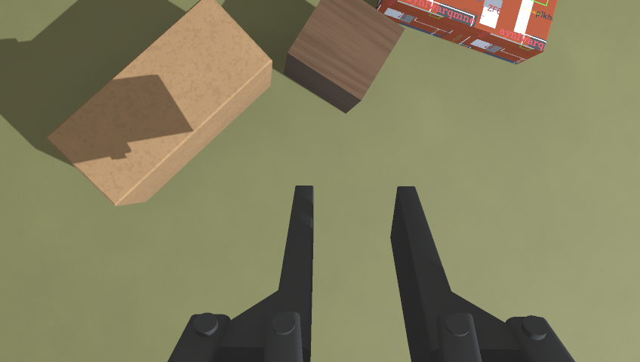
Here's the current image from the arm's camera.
Input: Does the block seen at x=342, y=50 fall at a range of less than 20 inches from the camera?
Output: Yes
Input: Can you tell how far point x=498, y=123 is from the camera? (Unit: inches) Digits only.
Output: 10.9
Input: Assess if point x=370, y=263 is at a larger distance from the camera than the box seen at x=164, y=105.
Output: Yes
Input: Estimate how far from the lens point x=484, y=177 is. (Unit: inches) Digits only.
Output: 10.9
Input: What is the depth value of point x=264, y=170? (Unit: inches) Digits only.
Output: 10.2
Input: how far away is point x=307, y=136 from the camera in this shot
(Unit: inches) Digits only.
Output: 10.3
